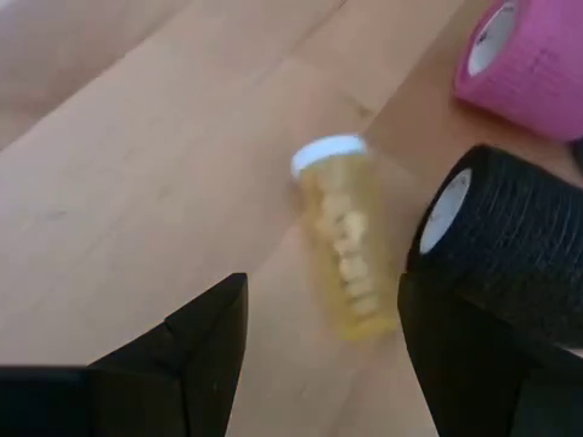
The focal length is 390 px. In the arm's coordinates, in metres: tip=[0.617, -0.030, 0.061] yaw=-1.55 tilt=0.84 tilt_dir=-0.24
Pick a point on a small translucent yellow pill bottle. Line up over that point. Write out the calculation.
Small translucent yellow pill bottle: at (344, 250)
Going straight down, the gripper lands at: (289, 316)
Error right in the picture: about 0.017 m
Error up in the picture: about 0.022 m
Picture right, in the arm's axes = (cos(yaw), sin(yaw)) = (cos(-1.55), sin(-1.55)) = (0.021, -1.000)
Picture up, in the arm's axes = (-sin(yaw), cos(yaw)) = (1.000, 0.021)
Move = error right * picture right + error up * picture up = 0.017 * (0.021, -1.000) + 0.022 * (1.000, 0.021) = (0.022, -0.017) m
New position = tip + move = (0.617, -0.030) + (0.022, -0.017) = (0.639, -0.047) m
Distance to move = sqrt(0.022^2 + (-0.017)^2) = 0.028 m
Lined up before the move (within 0.02 m)? 0.028 >= 0.02, so no
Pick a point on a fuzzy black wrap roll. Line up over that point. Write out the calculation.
Fuzzy black wrap roll: at (524, 238)
Going straight down, the gripper lands at: (289, 316)
Error right in the picture: about 0.059 m
Error up in the picture: about 0.016 m
Picture right, in the arm's axes = (cos(yaw), sin(yaw)) = (cos(-1.55), sin(-1.55)) = (0.021, -1.000)
Picture up, in the arm's axes = (-sin(yaw), cos(yaw)) = (1.000, 0.021)
Move = error right * picture right + error up * picture up = 0.059 * (0.021, -1.000) + 0.016 * (1.000, 0.021) = (0.017, -0.059) m
New position = tip + move = (0.617, -0.030) + (0.017, -0.059) = (0.634, -0.089) m
Distance to move = sqrt(0.017^2 + (-0.059)^2) = 0.061 m
Lined up before the move (within 0.02 m)? 0.061 >= 0.02, so no
